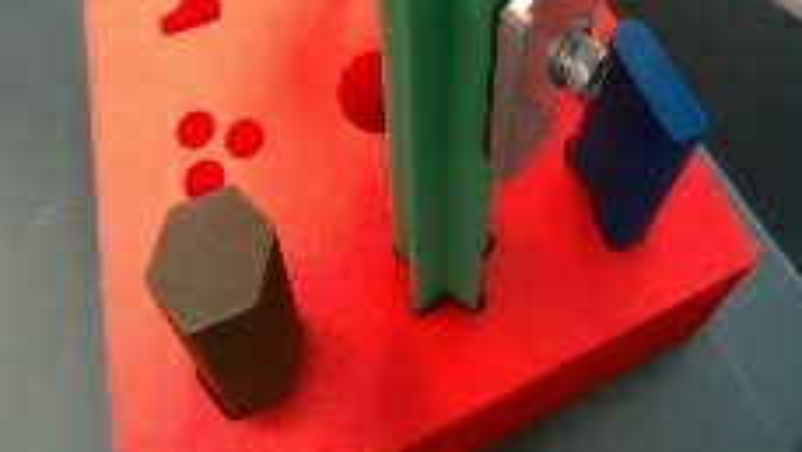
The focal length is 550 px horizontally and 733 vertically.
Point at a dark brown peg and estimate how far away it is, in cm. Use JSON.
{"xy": [215, 271], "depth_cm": 13.3}
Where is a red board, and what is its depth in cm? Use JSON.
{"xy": [383, 401], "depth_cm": 17.7}
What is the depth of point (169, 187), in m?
0.21
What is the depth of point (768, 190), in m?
0.27
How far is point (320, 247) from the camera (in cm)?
20.0
